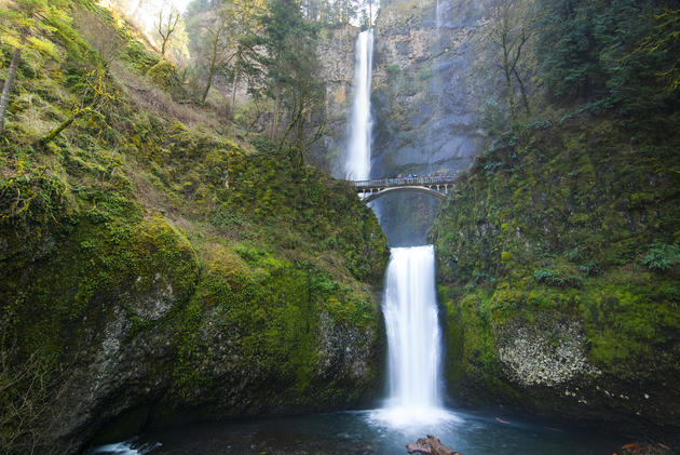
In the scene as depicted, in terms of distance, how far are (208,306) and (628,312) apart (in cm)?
1256

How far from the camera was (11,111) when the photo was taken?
24.0 ft

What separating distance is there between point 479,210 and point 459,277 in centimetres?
349

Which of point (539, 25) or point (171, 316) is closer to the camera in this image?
point (171, 316)

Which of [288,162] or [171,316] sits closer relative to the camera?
[171,316]

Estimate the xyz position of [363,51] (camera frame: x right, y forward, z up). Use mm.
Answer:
(2790, 38500, 21154)

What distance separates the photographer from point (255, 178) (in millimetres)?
14172

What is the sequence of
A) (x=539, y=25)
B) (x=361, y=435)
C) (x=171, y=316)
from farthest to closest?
(x=539, y=25)
(x=361, y=435)
(x=171, y=316)

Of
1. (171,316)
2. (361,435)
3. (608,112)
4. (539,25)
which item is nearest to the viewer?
(171,316)

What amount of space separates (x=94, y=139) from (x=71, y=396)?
21.9 feet

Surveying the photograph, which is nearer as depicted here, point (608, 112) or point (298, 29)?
point (608, 112)

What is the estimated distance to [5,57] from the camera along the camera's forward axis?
7.94 metres

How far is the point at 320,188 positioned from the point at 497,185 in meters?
8.71

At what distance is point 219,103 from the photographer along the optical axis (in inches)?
739

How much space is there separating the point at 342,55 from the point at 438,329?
34590 mm

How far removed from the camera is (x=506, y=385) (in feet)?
37.8

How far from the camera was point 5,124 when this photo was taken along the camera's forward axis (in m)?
6.77

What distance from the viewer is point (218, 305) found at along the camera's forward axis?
9.22 m

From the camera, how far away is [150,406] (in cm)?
816

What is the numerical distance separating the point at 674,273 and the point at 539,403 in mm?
5758

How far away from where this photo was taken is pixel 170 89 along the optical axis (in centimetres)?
1557

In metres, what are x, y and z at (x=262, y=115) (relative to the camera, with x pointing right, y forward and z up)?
(-7.66, 31.80, 11.15)

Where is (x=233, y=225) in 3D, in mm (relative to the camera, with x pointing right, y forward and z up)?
(-4029, 12133, 82)
